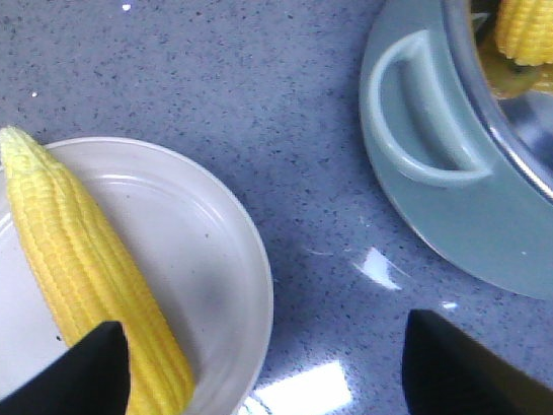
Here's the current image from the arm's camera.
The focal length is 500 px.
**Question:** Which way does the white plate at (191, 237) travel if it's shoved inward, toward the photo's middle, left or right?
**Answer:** right

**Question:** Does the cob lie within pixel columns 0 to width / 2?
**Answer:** yes

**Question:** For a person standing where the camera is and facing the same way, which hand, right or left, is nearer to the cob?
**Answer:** left

